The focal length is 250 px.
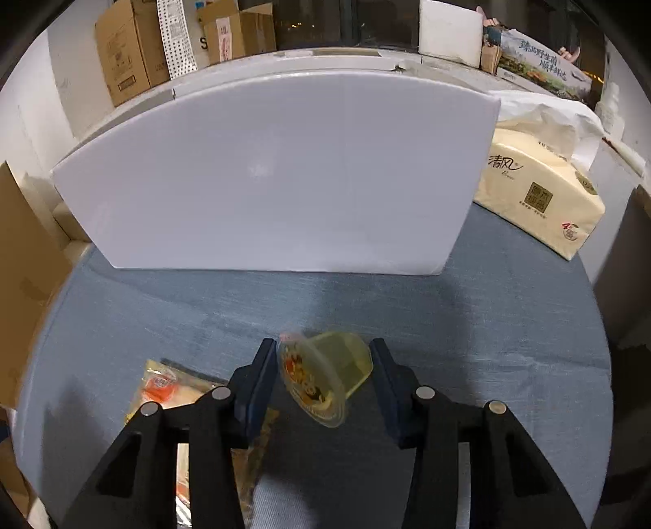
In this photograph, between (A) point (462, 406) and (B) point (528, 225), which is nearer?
(A) point (462, 406)

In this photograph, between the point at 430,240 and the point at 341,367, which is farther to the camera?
the point at 430,240

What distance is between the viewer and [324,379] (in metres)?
0.099

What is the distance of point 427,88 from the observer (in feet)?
0.213

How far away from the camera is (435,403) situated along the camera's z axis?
0.227ft

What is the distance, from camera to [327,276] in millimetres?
162

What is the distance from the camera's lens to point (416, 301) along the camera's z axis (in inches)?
5.81

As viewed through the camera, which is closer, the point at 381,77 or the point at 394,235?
the point at 381,77

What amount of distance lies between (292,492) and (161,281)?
0.171 metres

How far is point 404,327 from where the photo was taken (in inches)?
5.45

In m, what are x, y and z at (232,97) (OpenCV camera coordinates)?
(-0.034, -0.070, 0.072)

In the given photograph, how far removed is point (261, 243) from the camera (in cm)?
14.4

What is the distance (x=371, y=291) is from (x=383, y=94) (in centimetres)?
11.2

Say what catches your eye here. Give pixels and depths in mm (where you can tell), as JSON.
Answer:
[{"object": "small jelly cup", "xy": [325, 374], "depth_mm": 99}, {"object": "tissue pack", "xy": [536, 195]}, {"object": "blue tablecloth", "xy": [488, 325], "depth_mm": 133}]

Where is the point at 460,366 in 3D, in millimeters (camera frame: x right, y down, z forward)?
(79, 48, 121)

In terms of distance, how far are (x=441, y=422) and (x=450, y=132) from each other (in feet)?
0.347

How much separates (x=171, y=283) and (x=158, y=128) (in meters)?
0.119

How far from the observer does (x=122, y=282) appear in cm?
17.1
